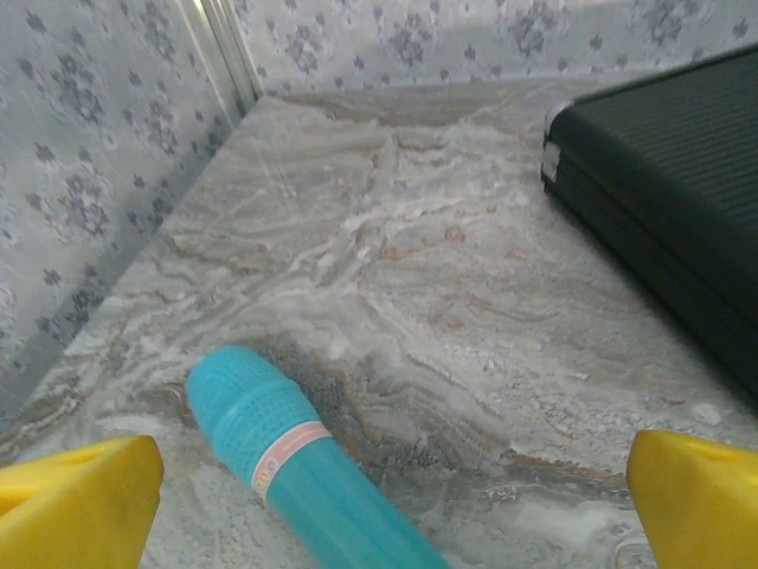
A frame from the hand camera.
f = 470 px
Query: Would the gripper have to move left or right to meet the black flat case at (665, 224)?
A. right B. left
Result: A.
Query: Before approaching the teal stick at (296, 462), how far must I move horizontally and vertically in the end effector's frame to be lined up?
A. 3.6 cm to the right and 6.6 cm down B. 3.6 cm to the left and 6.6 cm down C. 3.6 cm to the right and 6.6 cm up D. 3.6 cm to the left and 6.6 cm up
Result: B.
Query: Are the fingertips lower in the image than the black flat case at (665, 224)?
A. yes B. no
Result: A.
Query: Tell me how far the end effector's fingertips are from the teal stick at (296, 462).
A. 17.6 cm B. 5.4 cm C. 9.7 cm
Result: C.
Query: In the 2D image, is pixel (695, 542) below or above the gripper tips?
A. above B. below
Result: B.
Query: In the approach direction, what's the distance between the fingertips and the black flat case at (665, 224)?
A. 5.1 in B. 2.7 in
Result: A.
